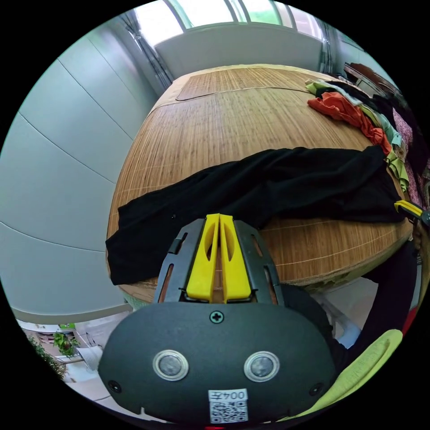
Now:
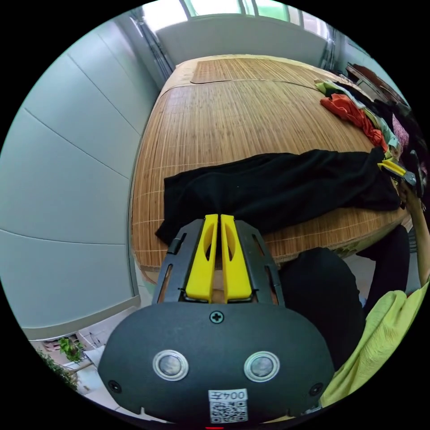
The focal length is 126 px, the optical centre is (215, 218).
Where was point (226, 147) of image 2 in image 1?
[186, 167]
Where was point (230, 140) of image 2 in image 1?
[191, 159]
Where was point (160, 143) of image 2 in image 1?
[133, 166]
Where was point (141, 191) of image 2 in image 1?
[115, 210]
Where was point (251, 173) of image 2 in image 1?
[201, 194]
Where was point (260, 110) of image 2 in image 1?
[231, 122]
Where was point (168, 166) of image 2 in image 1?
[135, 189]
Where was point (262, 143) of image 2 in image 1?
[223, 159]
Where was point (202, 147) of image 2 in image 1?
[165, 168]
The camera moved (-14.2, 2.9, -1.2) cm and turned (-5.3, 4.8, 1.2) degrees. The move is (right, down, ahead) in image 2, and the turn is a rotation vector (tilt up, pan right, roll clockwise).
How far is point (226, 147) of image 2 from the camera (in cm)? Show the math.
In image 1: (186, 167)
Lens distortion: too large to triangulate
Depth by eye ≈ 32.3 cm
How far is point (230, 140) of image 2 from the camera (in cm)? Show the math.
In image 1: (191, 159)
Lens distortion: too large to triangulate
Depth by eye ≈ 32.7 cm
